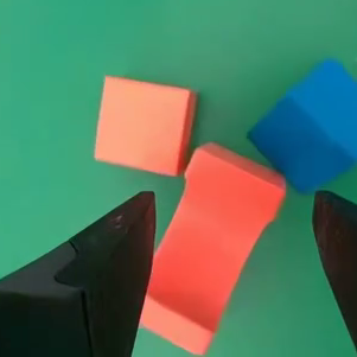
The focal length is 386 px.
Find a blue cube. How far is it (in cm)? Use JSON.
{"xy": [319, 126], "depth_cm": 11.8}
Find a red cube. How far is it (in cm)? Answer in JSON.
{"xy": [143, 126], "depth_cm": 12.9}
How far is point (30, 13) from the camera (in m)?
0.143
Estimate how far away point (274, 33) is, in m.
0.128
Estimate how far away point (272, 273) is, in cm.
13.6
